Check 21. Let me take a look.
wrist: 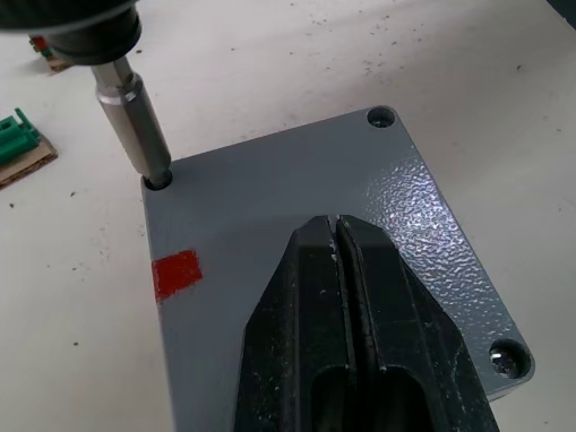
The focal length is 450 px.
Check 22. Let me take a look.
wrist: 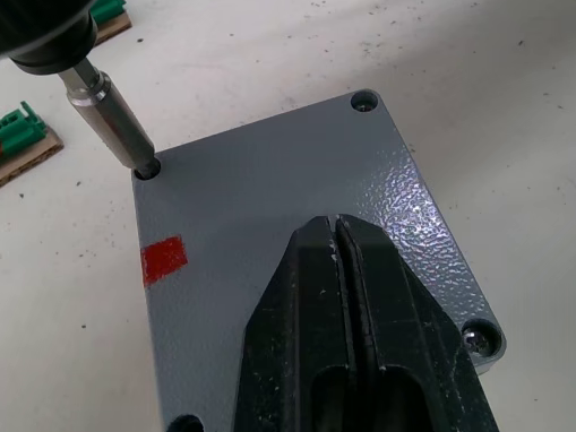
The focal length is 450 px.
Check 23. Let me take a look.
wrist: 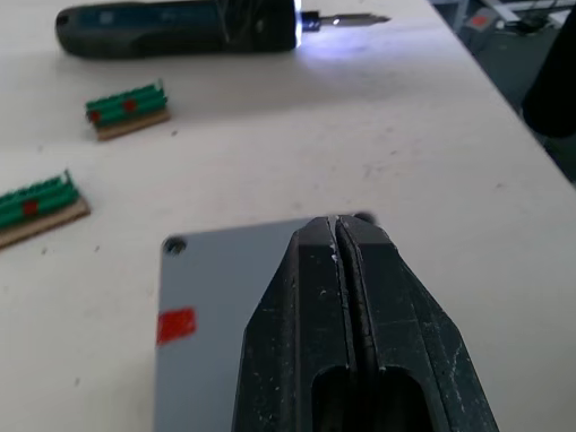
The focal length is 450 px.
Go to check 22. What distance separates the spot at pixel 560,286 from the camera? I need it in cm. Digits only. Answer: 14.5
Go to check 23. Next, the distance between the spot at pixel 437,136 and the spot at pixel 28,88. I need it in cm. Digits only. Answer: 27.9
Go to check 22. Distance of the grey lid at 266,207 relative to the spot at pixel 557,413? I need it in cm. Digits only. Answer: 10.2
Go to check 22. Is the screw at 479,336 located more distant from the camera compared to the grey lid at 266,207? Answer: no
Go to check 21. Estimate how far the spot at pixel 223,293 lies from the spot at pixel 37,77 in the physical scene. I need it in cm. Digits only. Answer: 19.3
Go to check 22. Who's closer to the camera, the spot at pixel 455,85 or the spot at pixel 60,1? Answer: spot at pixel 60,1
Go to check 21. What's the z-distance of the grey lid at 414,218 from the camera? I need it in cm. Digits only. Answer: 10.7
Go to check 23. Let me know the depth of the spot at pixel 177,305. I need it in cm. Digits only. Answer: 14.0
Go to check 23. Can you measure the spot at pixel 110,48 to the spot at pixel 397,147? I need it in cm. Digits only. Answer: 21.7
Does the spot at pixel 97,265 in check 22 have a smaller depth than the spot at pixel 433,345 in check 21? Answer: no
